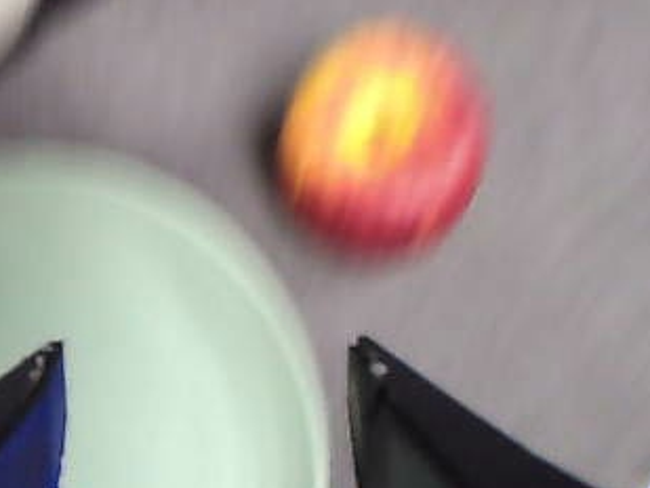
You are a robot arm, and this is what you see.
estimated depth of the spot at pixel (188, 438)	32 cm
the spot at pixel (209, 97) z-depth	38 cm
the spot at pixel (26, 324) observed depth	33 cm
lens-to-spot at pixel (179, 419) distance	32 cm
